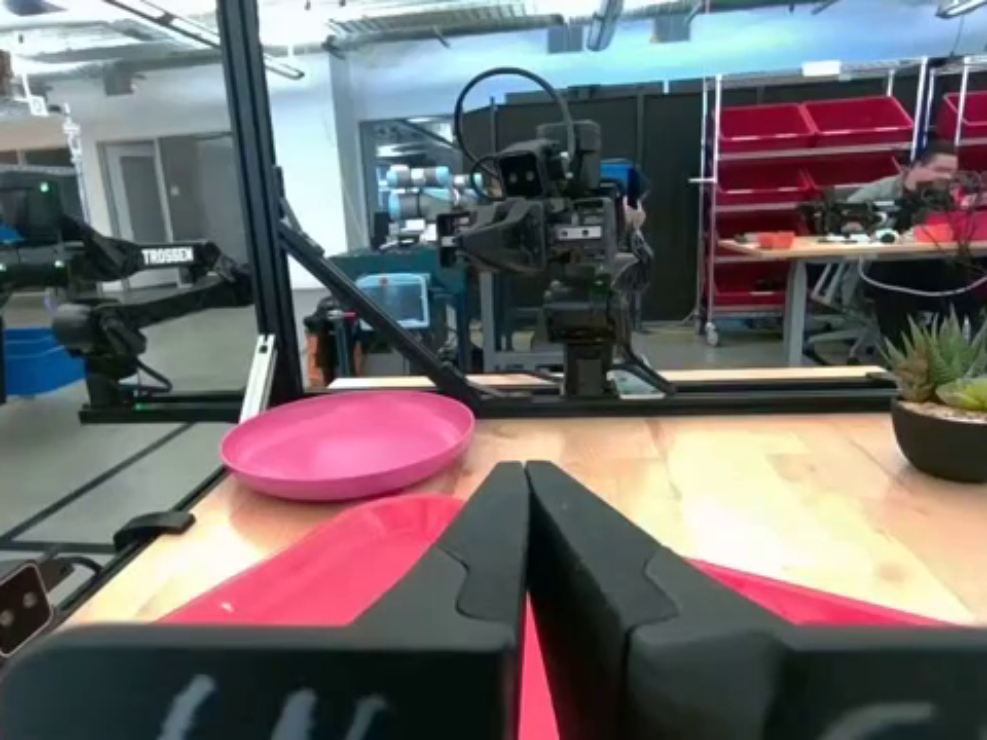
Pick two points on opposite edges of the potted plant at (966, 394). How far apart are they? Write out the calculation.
True span ≈ 14.0 cm
Endpoints: (949, 318), (986, 480)
Span in the image = √((986 - 949)² + (480 - 318)²) = 166 px
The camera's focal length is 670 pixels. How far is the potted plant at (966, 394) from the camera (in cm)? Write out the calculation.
Distance = focal length × true span / span in the image = 670 × 14.0 / 166 = 56.5 cm
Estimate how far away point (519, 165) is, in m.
0.615
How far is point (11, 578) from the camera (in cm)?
40.4
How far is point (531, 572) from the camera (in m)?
0.088
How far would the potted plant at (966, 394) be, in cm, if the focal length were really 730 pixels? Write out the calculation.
Distance = focal length × true span / span in the image = 730 × 14.0 / 166 = 61.6 cm
